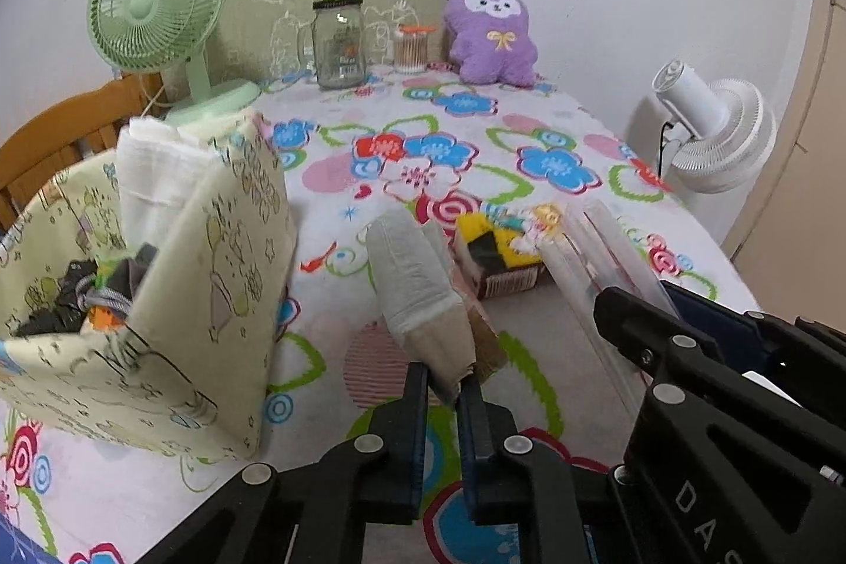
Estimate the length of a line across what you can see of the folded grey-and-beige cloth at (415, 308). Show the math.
True size ≈ 2.8 cm
Edges: (387, 324), (455, 288)
Apparent size = √((455 - 387)² + (324 - 288)²) = 77 px
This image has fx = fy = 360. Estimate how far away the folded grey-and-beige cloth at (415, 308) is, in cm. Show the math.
Distance = focal length · true size / apparent size = 360 · 2.8 / 77 = 13.1 cm
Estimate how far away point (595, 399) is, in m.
0.163
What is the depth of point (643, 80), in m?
0.629
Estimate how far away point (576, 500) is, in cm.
6.1
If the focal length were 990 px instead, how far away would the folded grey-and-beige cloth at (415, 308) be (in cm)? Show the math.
Distance = focal length · true size / apparent size = 990 · 2.8 / 77 = 36.0 cm
